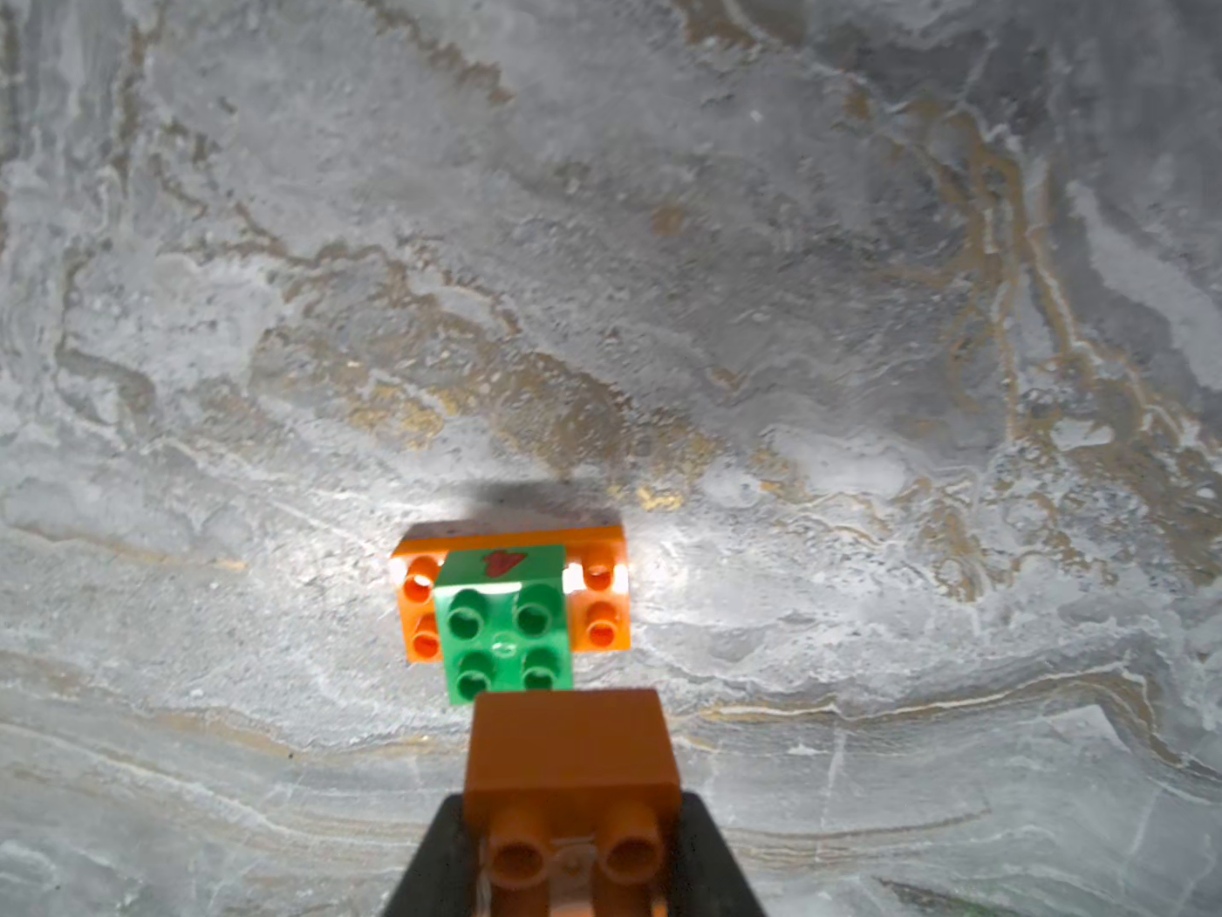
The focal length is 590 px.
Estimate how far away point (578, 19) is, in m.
0.129
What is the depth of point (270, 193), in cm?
14.0
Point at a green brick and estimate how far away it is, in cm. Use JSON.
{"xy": [501, 606], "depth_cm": 14.0}
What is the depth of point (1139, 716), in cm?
18.2
